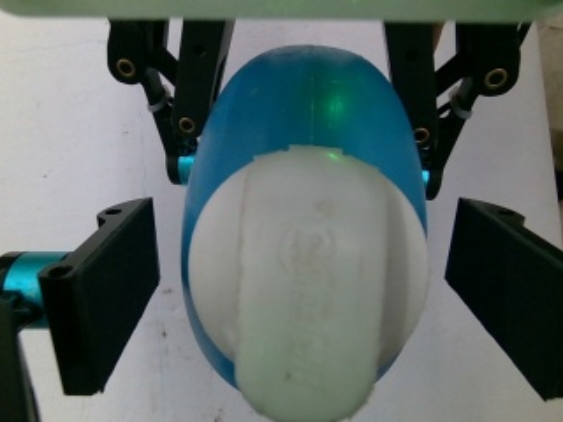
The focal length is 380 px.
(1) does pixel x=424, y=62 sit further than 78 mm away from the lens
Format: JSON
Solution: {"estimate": true}
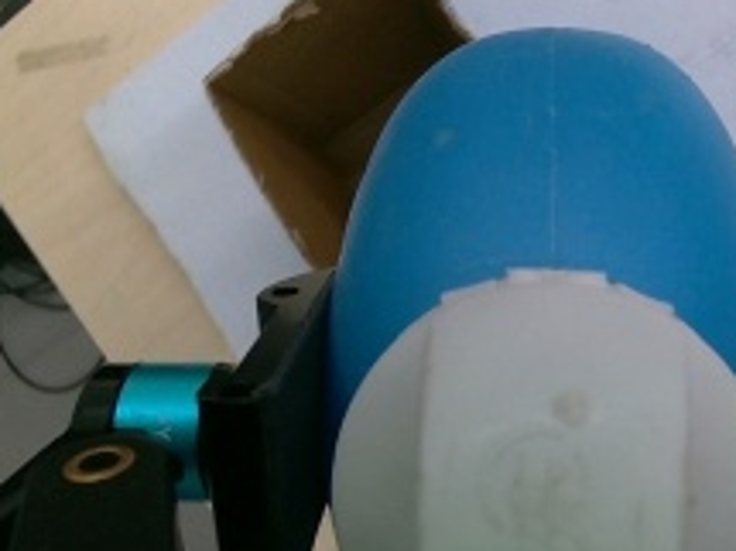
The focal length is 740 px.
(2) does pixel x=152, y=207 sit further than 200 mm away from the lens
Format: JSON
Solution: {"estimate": true}
